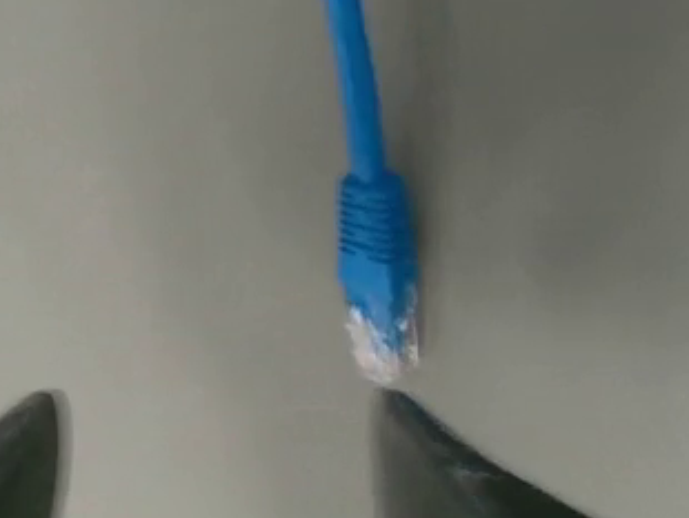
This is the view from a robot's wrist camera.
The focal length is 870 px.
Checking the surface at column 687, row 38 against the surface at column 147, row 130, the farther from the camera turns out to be the surface at column 147, row 130.
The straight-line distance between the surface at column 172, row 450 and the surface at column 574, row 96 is 13.5 cm.
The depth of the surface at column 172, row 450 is 22.4 cm.
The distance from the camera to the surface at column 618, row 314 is 16.2 cm.
